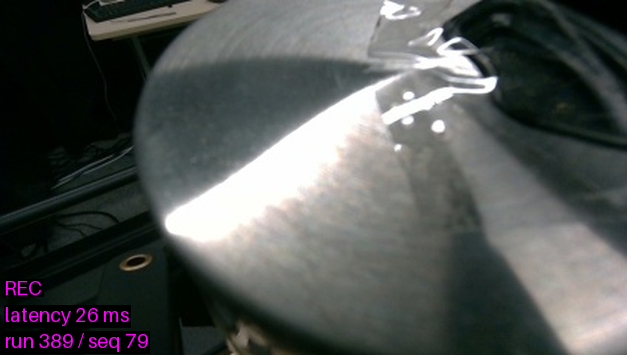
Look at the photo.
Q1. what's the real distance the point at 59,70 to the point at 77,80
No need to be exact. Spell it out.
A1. eight centimetres

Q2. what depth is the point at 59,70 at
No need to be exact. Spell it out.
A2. one hundred sixty-two centimetres

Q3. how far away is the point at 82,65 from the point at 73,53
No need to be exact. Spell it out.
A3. six centimetres

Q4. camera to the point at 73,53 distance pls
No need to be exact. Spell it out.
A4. one hundred sixty-two centimetres

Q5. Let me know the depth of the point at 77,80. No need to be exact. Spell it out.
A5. one hundred sixty-seven centimetres

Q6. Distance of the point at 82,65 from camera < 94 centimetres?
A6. no

